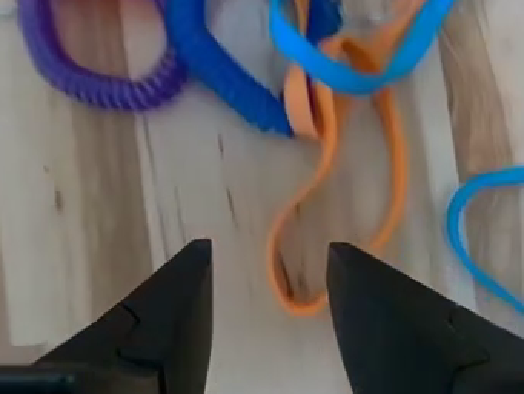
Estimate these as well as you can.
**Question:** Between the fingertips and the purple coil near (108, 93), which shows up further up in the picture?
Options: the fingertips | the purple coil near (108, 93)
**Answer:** the purple coil near (108, 93)

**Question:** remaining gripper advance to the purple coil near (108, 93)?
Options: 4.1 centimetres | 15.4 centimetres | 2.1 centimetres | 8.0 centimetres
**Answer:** 4.1 centimetres

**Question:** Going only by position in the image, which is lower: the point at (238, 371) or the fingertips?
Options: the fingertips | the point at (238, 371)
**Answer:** the point at (238, 371)

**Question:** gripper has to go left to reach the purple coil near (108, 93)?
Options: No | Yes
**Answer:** Yes

